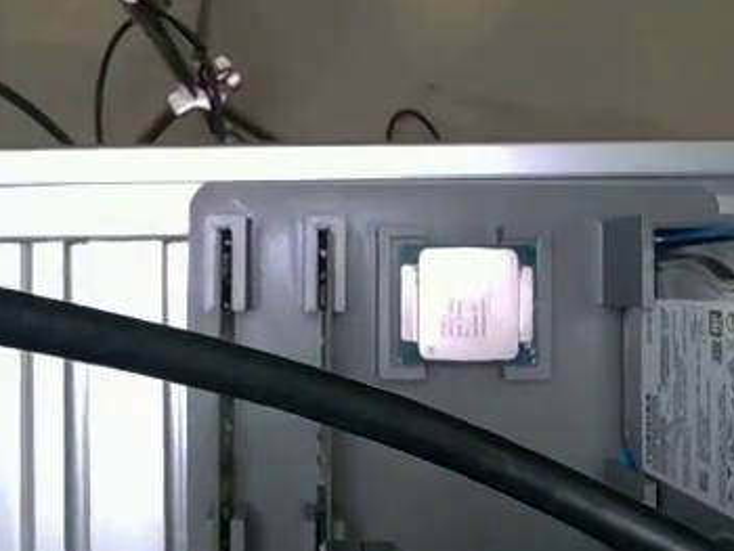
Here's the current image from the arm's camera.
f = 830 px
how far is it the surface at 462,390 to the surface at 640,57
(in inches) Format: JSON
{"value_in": 41.7}

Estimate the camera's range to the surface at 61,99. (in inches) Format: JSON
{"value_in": 46.1}

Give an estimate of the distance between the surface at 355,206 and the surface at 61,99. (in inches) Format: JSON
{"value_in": 38.8}

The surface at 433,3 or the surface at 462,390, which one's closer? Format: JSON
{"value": "surface at 462,390"}

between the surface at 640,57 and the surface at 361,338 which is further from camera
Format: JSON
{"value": "surface at 640,57"}

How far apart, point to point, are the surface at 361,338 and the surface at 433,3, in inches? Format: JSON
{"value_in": 39.5}

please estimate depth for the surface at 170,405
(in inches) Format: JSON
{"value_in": 12.9}

